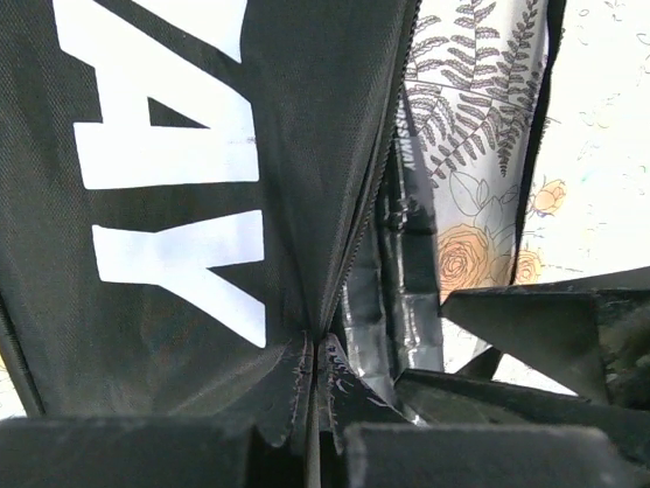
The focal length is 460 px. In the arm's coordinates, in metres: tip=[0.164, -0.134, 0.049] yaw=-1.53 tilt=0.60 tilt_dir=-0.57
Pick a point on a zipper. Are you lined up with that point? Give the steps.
Zipper: at (397, 81)
Going straight down, the gripper lands at: (298, 322)
Offset right in the image ≈ 0.016 m
Offset up in the image ≈ 0.078 m
Image right, in the arm's axes = (cos(yaw), sin(yaw)) = (cos(-1.53), sin(-1.53)) = (0.041, -0.999)
Image up, in the arm's axes = (-sin(yaw), cos(yaw)) = (0.999, 0.041)
Move = offset right × image right + offset up × image up = 0.016 × (0.041, -0.999) + 0.078 × (0.999, 0.041) = (0.079, -0.013) m
Goal = tip + move = (0.164, -0.134) + (0.079, -0.013) = (0.243, -0.147) m
Length of the move = √(0.079² + (-0.013)²) = 0.080 m
Lined up (within 0.02 m)? 0.080 ≥ 0.02, so no
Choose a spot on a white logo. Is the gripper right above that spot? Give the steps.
White logo: at (125, 152)
Going straight down, the gripper lands at: (298, 322)
Offset right in the image ≈ -0.050 m
Offset up in the image ≈ 0.059 m
Image right, in the arm's axes = (cos(yaw), sin(yaw)) = (cos(-1.53), sin(-1.53)) = (0.041, -0.999)
Image up, in the arm's axes = (-sin(yaw), cos(yaw)) = (0.999, 0.041)
Move = offset right × image right + offset up × image up = -0.050 × (0.041, -0.999) + 0.059 × (0.999, 0.041) = (0.057, 0.052) m
Goal = tip + move = (0.164, -0.134) + (0.057, 0.052) = (0.221, -0.082) m
Length of the move = √(0.057² + 0.052²) = 0.077 m
Lined up (within 0.02 m)? 0.077 ≥ 0.02, so no
